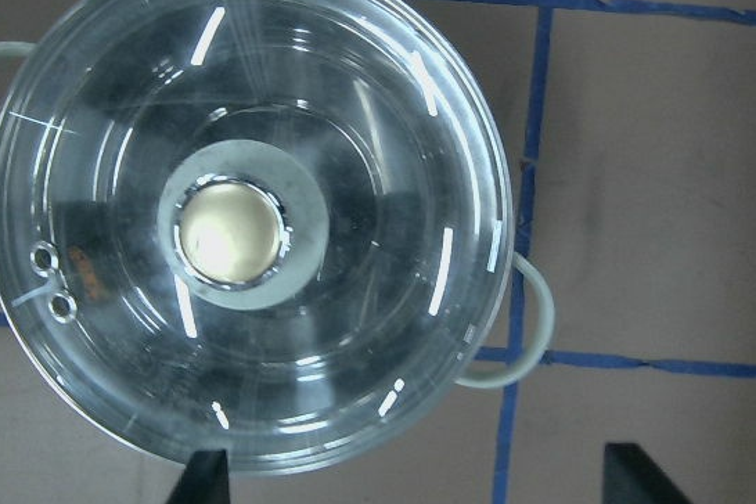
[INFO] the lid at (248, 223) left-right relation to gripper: left
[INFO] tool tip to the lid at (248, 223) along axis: 8.1 cm
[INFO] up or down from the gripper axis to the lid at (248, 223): up
